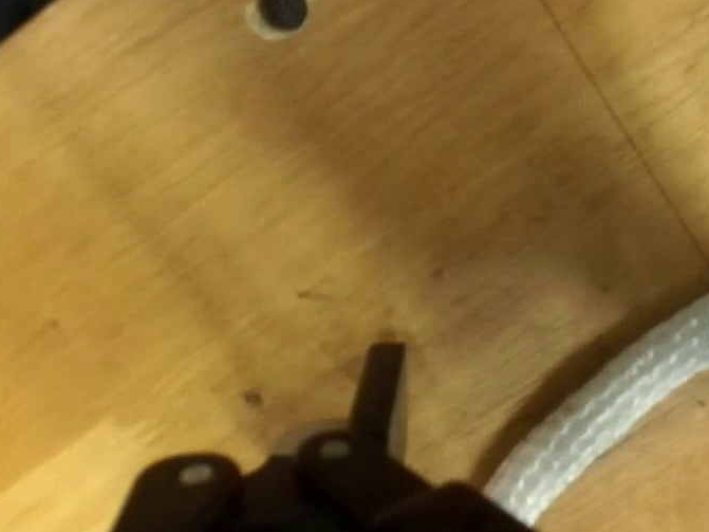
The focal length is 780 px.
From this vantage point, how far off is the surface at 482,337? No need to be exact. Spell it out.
seventeen centimetres
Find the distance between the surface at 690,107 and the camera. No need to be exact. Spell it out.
fifteen centimetres
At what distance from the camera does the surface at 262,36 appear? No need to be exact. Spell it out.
fifteen centimetres
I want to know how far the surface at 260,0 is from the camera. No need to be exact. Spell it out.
fifteen centimetres
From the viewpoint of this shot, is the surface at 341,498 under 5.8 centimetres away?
no
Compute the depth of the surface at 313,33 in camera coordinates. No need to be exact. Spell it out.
fifteen centimetres
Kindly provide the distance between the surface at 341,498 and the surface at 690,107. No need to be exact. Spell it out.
ten centimetres
